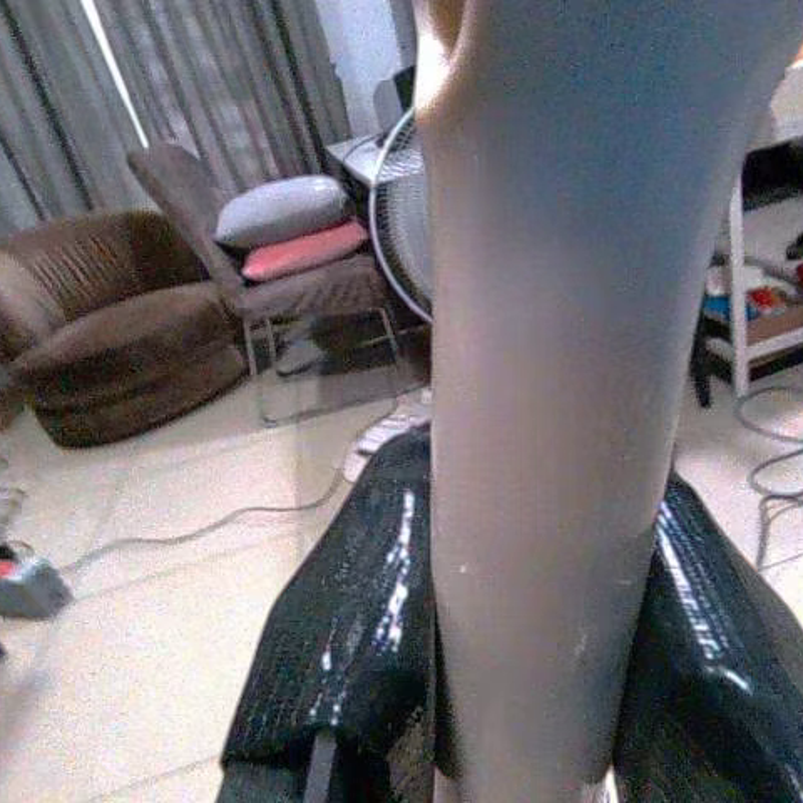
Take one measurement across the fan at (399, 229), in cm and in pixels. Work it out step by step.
Actual size ~ 25.9 cm
Endpoints: (392, 129), (405, 301)
Apparent size = sqrt((405 - 392)**2 + (301 - 129)**2) = 172 px
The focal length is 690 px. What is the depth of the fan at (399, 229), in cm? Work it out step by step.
Depth = focal length * actual size / apparent size = 690 * 25.9 / 172 = 103.9 cm
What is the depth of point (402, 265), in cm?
101.4
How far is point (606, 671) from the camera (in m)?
0.063
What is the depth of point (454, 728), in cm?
7.0
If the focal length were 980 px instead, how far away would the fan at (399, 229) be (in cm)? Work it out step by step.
Depth = focal length * actual size / apparent size = 980 * 25.9 / 172 = 147.6 cm
